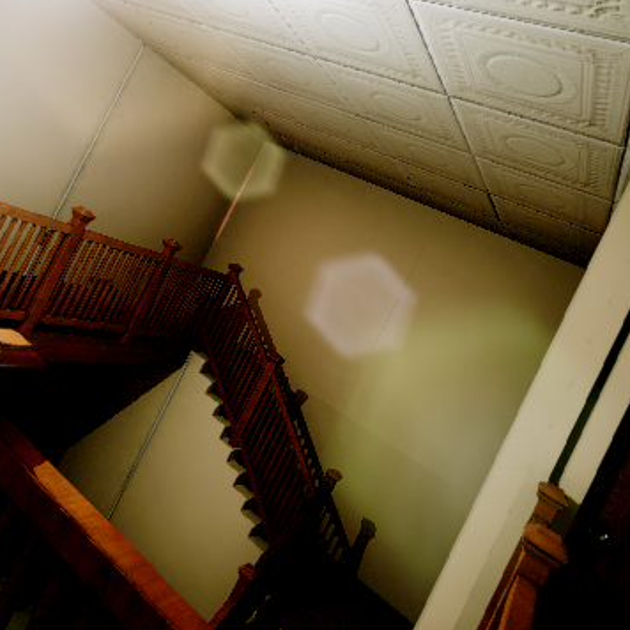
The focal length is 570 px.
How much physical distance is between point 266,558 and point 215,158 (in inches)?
191

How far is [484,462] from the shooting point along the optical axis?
6.65 m

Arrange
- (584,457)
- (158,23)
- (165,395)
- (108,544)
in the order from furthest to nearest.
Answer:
(165,395)
(158,23)
(584,457)
(108,544)

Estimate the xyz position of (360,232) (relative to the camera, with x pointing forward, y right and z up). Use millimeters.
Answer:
(7464, 589, 1133)

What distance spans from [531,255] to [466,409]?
192 cm

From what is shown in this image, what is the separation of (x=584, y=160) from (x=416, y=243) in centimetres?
387

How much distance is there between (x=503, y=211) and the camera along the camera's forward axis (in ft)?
18.1

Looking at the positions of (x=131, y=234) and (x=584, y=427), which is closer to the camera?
(x=584, y=427)

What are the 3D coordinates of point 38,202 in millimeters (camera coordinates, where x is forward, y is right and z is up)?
(5605, -2855, 1172)

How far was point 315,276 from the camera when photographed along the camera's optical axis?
7.65 meters

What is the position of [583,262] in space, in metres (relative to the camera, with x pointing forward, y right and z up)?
(6.12, 2.84, 0.60)

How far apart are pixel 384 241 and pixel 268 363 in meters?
2.33

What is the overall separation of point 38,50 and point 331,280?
4364 mm

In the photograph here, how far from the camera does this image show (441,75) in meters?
3.01

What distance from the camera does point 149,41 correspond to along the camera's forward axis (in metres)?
5.43

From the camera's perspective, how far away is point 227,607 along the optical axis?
193 inches

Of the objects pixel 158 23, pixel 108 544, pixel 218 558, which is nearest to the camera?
pixel 108 544

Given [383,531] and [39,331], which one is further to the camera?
[383,531]

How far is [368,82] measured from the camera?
365cm

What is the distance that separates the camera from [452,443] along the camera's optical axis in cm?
679

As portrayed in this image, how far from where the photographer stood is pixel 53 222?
4.15 m

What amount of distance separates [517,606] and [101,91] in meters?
5.62

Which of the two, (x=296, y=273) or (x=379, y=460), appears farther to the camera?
(x=296, y=273)
